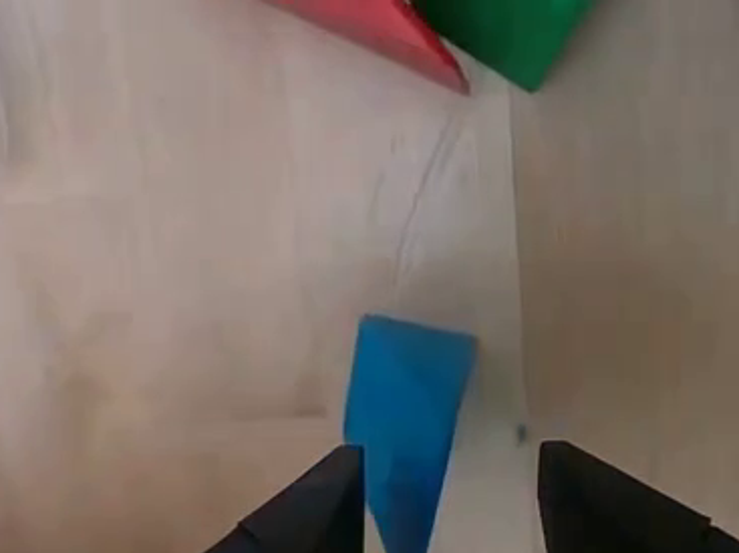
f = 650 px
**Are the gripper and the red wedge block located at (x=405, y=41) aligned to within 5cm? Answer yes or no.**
No

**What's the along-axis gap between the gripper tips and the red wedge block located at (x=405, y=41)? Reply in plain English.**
In the pointing direction, the distance still to close between the jaws and the red wedge block located at (x=405, y=41) is 26mm.

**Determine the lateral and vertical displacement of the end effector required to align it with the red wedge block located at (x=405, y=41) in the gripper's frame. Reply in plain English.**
To center the red wedge block located at (x=405, y=41) on the tool axis, the gripper moves 9mm left and 70mm up.

